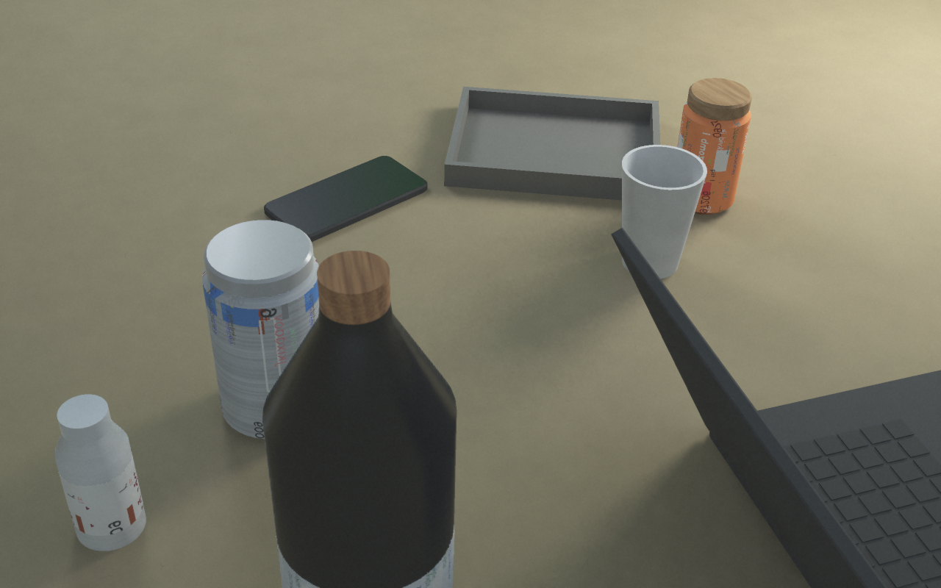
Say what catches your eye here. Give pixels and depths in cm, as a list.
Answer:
- jar (717, 137): 101.5 cm

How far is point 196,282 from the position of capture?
973 millimetres

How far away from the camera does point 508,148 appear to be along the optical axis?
115.3 cm

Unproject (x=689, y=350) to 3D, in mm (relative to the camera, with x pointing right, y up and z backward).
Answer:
(122, -31, -640)

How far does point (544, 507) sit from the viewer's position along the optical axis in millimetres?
786

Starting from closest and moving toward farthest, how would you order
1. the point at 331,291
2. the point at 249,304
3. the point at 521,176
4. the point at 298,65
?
the point at 331,291 → the point at 249,304 → the point at 521,176 → the point at 298,65

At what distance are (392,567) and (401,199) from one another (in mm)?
585

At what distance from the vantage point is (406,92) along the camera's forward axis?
124.4cm

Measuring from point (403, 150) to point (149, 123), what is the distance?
0.266 metres

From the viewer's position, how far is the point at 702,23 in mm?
1400

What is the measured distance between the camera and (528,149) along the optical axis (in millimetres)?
1152

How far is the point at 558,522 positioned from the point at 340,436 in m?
0.325

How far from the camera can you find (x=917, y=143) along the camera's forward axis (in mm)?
1185

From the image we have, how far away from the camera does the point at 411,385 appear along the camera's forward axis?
0.494m

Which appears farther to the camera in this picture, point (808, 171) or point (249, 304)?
point (808, 171)

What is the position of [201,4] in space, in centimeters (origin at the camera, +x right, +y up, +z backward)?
(-32.9, 35.4, -140.9)

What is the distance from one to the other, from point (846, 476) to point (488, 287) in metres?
0.331

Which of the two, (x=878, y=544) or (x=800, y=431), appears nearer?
(x=878, y=544)
